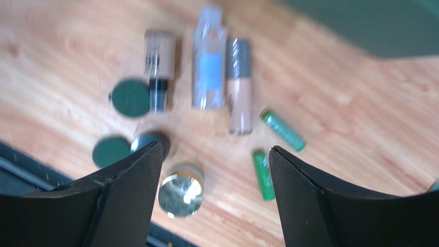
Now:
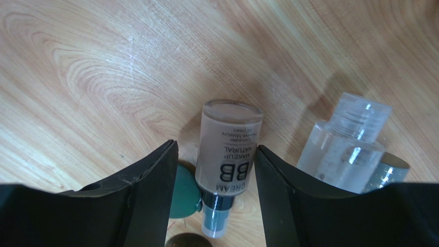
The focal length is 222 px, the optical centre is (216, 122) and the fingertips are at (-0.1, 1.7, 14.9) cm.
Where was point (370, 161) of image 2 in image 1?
[218, 35]
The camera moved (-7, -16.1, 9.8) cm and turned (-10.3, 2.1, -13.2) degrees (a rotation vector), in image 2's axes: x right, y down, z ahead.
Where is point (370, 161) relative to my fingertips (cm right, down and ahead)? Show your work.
In image 1: (218, 35)
Lens distortion: small
Without the rotation = (218, 35) rotated by (10.3, -2.1, 13.2) degrees = (236, -12)
Disparity in y = -12 - 161 = -173 px
Pixels from centre = -12 - 122 = -134 px
Depth = (focal length * move down - pixels from centre * move ahead) / disparity = (222 * (-16.1) - (-134) * 9.8) / (-173) = (-3574.2 - (-1313.2)) / (-173) = -2261 / (-173) = 13.1 cm
Right of the camera = (x - centre x) * depth / focal length = (370 - 216) * 13.1 / 222 = 9.1 cm
Down from the camera = (y - centre y) * depth / focal length = (161 - 122) * 13.1 / 222 = 2.3 cm
Offset = (right, down, depth) - fingertips = (9.1, 2.3, 13.1) - (-0.1, 1.7, 14.9) = (9.2, 0.6, -1.8) cm
Would the fingertips close on that exact spot? no
